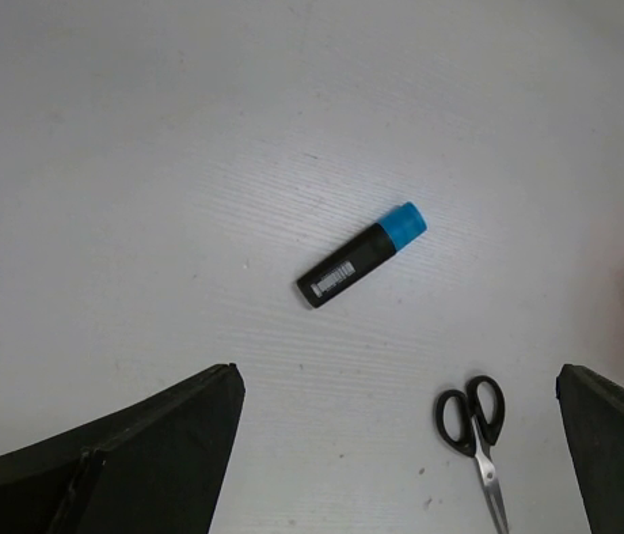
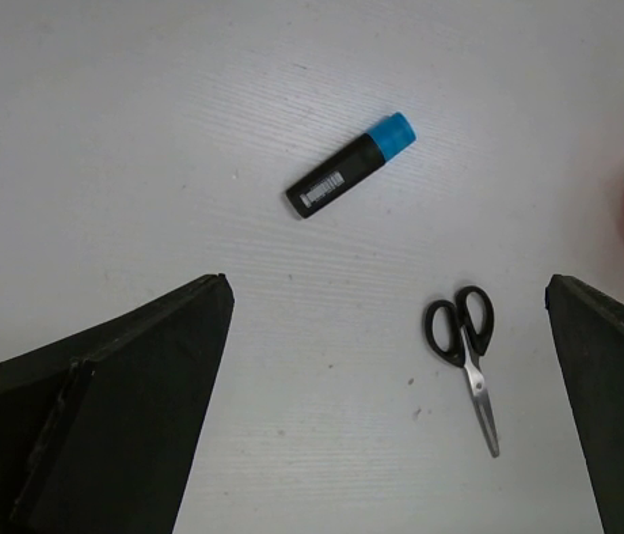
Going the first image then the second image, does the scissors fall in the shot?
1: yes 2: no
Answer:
2
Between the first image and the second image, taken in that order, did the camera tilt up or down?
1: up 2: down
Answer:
2
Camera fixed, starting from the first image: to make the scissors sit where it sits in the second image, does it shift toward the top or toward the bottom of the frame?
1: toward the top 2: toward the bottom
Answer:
1
